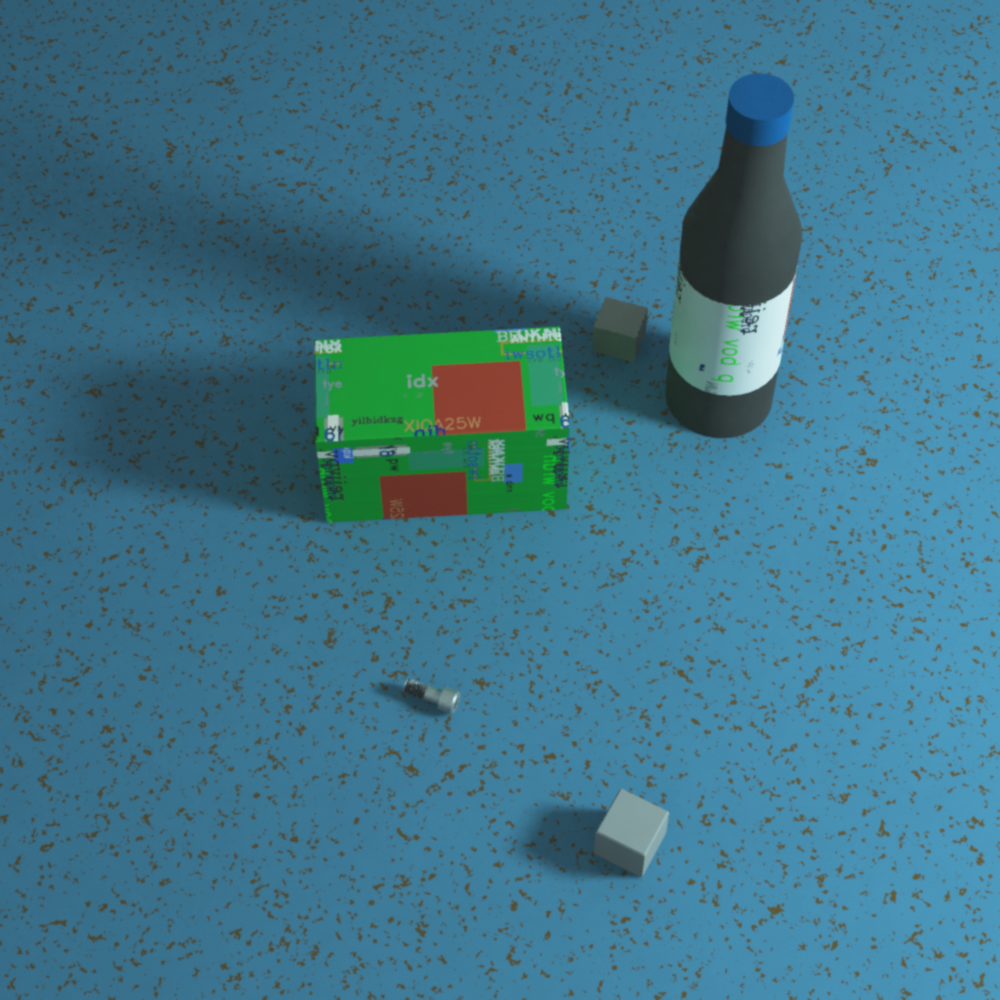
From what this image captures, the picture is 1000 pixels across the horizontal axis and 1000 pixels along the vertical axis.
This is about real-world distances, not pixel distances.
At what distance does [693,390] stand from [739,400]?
25 millimetres

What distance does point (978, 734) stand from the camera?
1000 millimetres

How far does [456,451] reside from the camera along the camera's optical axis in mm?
1023

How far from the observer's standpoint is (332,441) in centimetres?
100.8

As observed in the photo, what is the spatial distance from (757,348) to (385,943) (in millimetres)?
355

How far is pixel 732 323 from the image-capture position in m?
1.02

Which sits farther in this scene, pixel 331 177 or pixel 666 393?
pixel 331 177

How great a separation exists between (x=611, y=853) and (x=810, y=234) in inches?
16.39

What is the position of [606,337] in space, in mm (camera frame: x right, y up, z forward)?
(59, 91, 1119)

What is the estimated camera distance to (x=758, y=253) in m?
0.98

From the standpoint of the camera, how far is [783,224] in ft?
3.20

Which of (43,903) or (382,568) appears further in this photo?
(382,568)

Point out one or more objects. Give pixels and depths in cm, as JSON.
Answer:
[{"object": "bottle", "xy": [736, 271], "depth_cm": 98.3}, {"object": "block", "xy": [631, 832], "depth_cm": 94.4}]

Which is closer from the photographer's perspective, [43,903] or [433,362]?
[43,903]

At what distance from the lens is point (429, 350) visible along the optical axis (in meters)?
1.04

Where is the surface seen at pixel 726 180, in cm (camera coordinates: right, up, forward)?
(10.8, 15.3, 95.7)

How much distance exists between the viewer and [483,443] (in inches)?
40.08

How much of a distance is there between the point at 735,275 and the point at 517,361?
12.4cm
